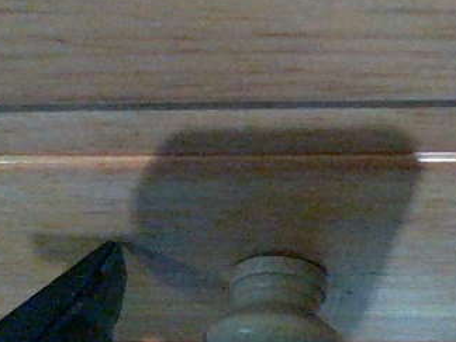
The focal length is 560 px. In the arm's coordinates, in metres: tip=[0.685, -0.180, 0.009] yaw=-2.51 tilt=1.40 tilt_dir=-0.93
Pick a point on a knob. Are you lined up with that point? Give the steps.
Knob: pixel (273, 335)
Going straight down, the gripper lands at: (345, 267)
Offset right in the image ≈ -0.013 m
Offset up in the image ≈ -0.016 m
Image right, in the arm's axes = (cos(yaw), sin(yaw)) = (cos(-2.51), sin(-2.51)) = (-0.807, -0.590)
Image up, in the arm's axes = (-sin(yaw), cos(yaw)) = (0.590, -0.807)
Move = offset right * image right + offset up * image up = -0.013 * (-0.807, -0.590) + (-0.016) * (0.590, -0.807) = (0.001, 0.021) m
Target = tip + move = (0.685, -0.180) + (0.001, 0.021) = (0.686, -0.159) m
Distance to move = sqrt(0.001^2 + 0.021^2) = 0.021 m
Lined up (within 0.02 m)? 0.021 >= 0.02, so no
